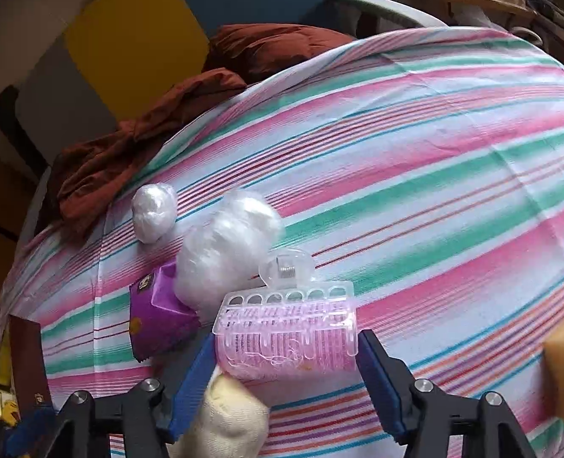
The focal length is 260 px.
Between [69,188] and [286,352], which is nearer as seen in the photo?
[286,352]

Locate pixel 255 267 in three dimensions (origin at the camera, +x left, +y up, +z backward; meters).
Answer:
(0.014, -0.020, -0.134)

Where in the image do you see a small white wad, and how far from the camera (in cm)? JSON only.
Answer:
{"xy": [154, 212], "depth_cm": 16.7}

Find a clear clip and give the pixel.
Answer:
[292,327]

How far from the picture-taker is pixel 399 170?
158 millimetres

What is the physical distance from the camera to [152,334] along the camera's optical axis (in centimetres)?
12.9

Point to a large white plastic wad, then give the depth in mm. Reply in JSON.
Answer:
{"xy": [224, 255], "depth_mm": 131}

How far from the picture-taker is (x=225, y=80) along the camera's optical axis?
23.5 cm

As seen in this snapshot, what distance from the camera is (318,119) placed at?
20.5 centimetres

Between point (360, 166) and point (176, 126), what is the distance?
0.187 m

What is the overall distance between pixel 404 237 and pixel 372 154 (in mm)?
67

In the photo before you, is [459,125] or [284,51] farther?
[284,51]

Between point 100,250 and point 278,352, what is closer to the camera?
point 278,352

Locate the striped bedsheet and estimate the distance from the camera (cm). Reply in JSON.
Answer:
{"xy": [440, 179], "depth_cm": 14.6}

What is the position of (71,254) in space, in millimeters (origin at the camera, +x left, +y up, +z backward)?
(267, -21, -250)

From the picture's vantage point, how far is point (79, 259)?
238mm

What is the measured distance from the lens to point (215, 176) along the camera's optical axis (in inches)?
8.31

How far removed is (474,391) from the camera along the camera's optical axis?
8.4 centimetres

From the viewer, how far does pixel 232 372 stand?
102 millimetres

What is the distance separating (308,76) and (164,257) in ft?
0.716

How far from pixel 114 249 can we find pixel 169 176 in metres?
0.090

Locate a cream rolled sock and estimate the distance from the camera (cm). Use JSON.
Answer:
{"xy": [219, 433], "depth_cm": 8.2}

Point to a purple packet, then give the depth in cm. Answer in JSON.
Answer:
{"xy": [156, 319], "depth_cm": 12.9}
